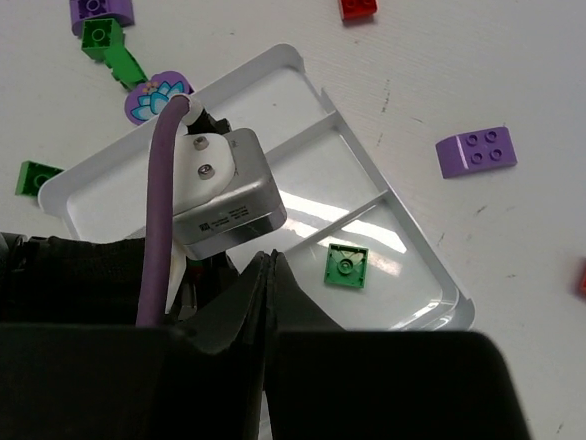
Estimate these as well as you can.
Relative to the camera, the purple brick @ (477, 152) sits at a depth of 12.7 inches.
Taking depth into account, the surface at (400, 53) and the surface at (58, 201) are 13.7 inches apart.
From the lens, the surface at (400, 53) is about 14.4 inches away.
